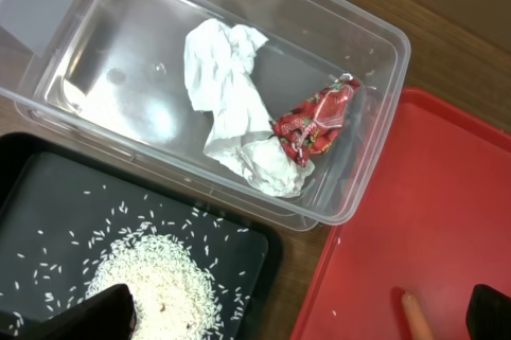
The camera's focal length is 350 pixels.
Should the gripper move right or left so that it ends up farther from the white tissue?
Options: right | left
right
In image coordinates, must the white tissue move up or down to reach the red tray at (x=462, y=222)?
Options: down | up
down
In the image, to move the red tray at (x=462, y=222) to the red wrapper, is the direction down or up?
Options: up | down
up
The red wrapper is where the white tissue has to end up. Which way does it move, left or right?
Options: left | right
right
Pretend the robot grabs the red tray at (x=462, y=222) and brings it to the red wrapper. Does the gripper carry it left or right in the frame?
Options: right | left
left
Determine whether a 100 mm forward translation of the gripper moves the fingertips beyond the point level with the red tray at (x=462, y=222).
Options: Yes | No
No
